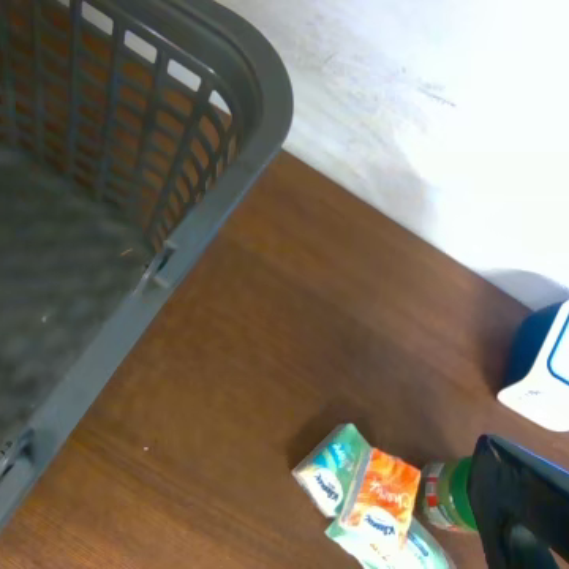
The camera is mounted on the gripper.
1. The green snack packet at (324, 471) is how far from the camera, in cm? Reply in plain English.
The range from the camera to the green snack packet at (324, 471) is 47.3 cm.
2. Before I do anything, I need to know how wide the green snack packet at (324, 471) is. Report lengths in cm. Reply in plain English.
Measured across, the green snack packet at (324, 471) comes to 4.4 cm.
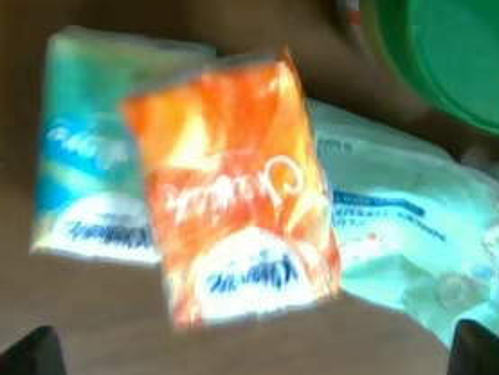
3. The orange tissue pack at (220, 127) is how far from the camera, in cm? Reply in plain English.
The range from the camera to the orange tissue pack at (220, 127) is 16.8 cm.
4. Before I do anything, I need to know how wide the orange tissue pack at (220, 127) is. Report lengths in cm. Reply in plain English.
Measured across, the orange tissue pack at (220, 127) comes to 5.2 cm.
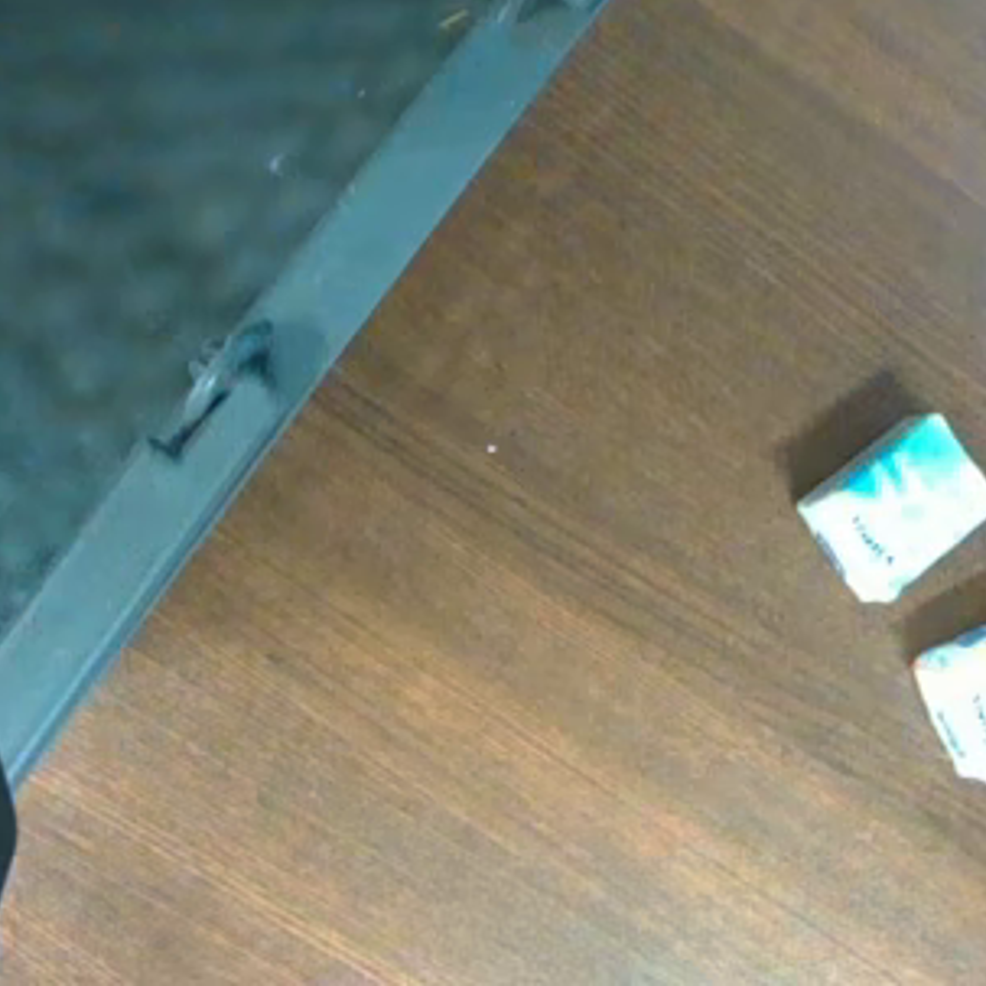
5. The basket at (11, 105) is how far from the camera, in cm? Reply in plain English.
The range from the camera to the basket at (11, 105) is 42.4 cm.
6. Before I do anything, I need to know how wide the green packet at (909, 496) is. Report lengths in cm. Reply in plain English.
Measured across, the green packet at (909, 496) comes to 7.7 cm.
